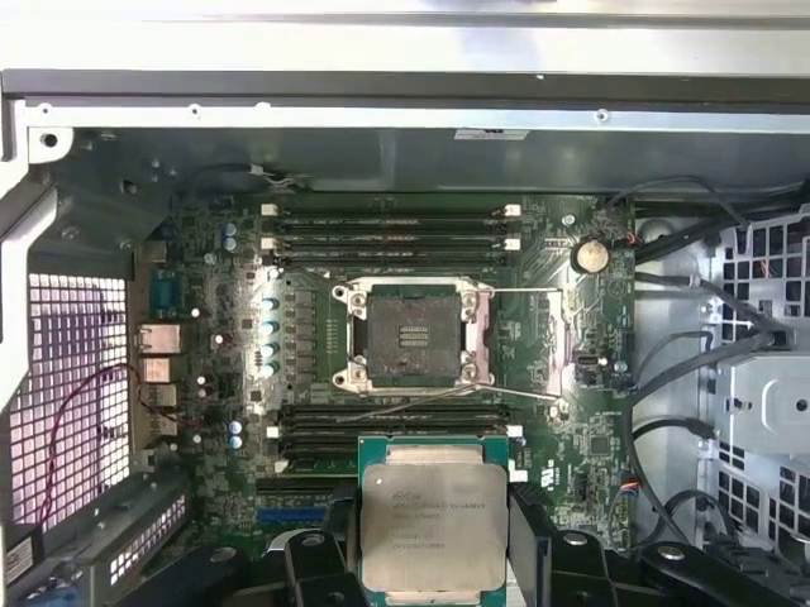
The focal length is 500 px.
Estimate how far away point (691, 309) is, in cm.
34.2
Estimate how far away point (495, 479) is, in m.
0.149
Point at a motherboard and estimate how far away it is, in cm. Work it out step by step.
Pixel: (336, 319)
Endpoints: (143, 373), (629, 373)
Apparent size = 629 - 143 = 486 px
Real size ~ 30.3 cm
Distance = focal length * real size / apparent size = 500 * 30.3 / 486 = 31.2 cm
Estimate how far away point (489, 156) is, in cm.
24.5
